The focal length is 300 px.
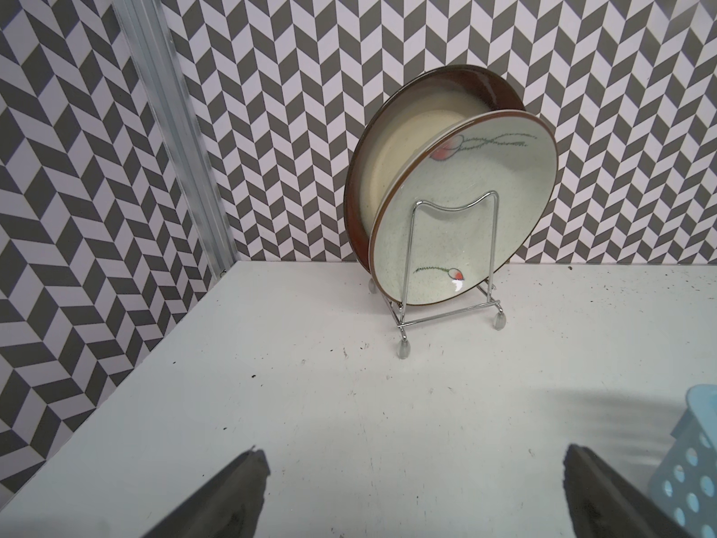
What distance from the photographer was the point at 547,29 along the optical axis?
330 millimetres

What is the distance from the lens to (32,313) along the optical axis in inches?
10.51

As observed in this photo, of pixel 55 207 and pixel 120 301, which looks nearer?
pixel 55 207

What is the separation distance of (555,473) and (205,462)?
0.254 meters

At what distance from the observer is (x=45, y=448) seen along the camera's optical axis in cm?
27.0

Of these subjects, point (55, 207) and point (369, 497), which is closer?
point (369, 497)

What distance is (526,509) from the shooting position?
18.0 cm

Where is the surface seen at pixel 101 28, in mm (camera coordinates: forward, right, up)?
(328, -245, 216)

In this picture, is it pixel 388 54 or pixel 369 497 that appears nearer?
pixel 369 497

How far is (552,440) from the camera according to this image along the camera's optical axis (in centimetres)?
21.4

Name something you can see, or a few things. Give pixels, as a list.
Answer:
- rack (447, 310)

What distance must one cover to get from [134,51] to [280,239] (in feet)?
0.809

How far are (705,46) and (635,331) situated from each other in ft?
1.032

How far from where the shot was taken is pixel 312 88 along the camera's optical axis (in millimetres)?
387

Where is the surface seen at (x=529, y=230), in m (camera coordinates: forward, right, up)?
(0.284, 0.169, 0.035)

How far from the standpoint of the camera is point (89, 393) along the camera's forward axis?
0.307 metres

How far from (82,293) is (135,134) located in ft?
0.560

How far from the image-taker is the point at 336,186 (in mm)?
439
